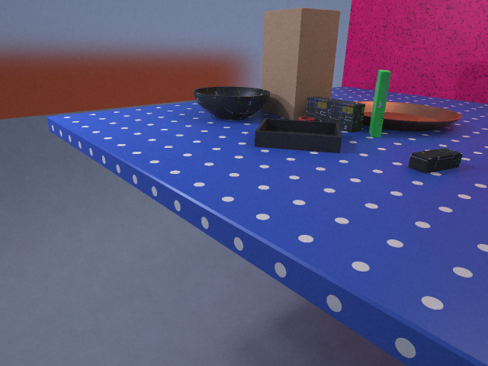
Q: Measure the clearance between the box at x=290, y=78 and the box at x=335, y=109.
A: Roughly 5mm
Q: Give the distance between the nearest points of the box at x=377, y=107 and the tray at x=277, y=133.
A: Roughly 58mm
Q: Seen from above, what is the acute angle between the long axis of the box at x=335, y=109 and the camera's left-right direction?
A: Roughly 52 deg
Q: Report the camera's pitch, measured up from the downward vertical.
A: Roughly 69 deg
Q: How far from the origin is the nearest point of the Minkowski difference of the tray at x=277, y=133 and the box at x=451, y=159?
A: Roughly 92mm
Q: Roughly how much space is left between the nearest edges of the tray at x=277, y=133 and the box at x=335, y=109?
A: Roughly 46mm
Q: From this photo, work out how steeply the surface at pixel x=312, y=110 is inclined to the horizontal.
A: Roughly 90 deg
